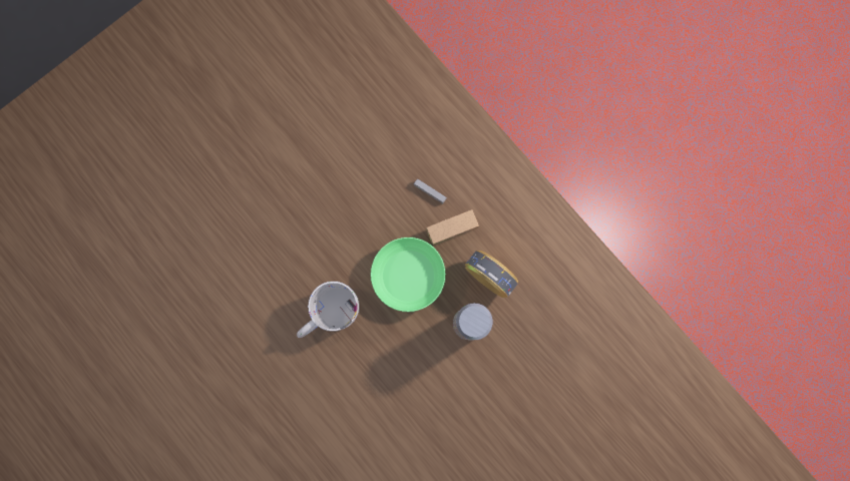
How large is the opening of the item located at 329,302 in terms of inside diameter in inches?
2.8
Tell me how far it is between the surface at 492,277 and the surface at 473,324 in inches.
3.7
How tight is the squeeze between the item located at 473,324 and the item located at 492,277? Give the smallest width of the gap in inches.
1.5
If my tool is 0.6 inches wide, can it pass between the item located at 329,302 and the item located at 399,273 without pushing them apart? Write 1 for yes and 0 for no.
1
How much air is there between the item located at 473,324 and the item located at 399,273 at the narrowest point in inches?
1.6
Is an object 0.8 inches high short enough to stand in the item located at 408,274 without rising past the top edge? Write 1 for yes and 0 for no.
1
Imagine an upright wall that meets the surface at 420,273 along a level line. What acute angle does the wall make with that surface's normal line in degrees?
0
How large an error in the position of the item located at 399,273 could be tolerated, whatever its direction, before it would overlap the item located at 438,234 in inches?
0.2
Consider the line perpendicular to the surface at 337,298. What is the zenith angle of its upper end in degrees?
0
